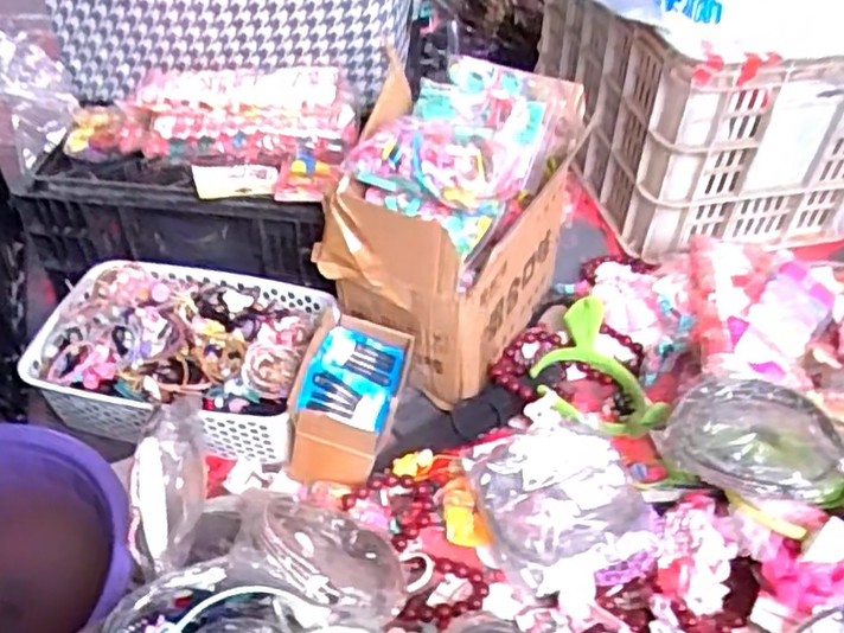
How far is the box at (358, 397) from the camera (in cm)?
77.0
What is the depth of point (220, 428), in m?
0.775
